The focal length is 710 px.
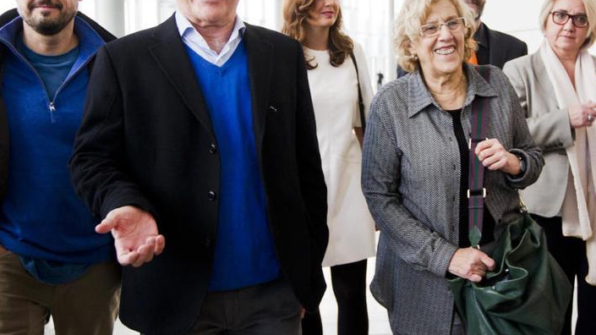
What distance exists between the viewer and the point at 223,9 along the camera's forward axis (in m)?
1.91

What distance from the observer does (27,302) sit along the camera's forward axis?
96.8 inches

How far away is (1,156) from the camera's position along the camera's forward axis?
2298 millimetres

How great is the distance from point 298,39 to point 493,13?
14.5 ft

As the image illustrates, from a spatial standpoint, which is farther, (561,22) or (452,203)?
(561,22)

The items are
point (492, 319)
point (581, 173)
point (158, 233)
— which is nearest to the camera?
point (158, 233)

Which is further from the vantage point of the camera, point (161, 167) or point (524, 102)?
point (524, 102)

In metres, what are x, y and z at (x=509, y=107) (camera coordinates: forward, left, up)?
(2.36, -0.71, 0.20)

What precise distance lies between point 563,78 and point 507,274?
3.59ft

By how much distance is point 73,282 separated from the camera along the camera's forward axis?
8.10 ft

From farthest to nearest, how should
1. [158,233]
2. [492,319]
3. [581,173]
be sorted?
1. [581,173]
2. [492,319]
3. [158,233]

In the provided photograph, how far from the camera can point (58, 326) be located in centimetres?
252

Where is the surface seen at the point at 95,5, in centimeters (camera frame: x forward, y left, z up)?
(910, 257, 206)

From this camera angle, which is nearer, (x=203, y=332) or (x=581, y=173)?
(x=203, y=332)

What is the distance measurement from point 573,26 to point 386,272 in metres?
1.31

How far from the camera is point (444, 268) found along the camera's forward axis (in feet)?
7.25

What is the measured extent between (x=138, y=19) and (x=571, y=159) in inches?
380

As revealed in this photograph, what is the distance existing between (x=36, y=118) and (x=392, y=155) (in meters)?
1.17

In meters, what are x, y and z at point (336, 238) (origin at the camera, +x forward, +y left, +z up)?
(3.11, -0.17, -0.31)

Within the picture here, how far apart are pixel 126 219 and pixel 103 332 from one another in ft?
3.62

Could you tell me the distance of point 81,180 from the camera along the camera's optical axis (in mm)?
1782

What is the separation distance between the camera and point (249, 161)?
191 cm

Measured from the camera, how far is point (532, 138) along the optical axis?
8.21 ft
